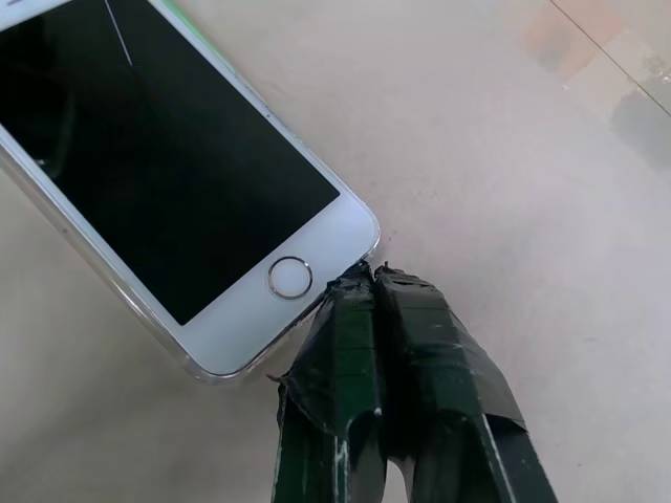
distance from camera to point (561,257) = 12.7 cm.
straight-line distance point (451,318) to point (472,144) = 8.3 cm.
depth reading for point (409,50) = 13.9 cm.
